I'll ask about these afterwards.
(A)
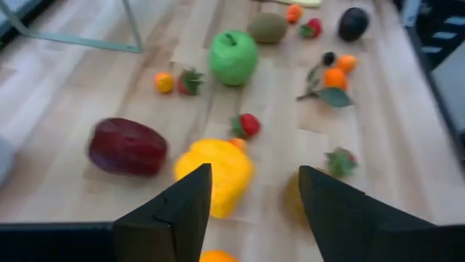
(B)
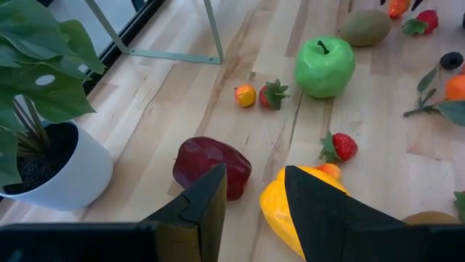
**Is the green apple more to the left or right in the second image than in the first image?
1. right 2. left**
1.

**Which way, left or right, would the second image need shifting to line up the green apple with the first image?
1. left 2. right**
1.

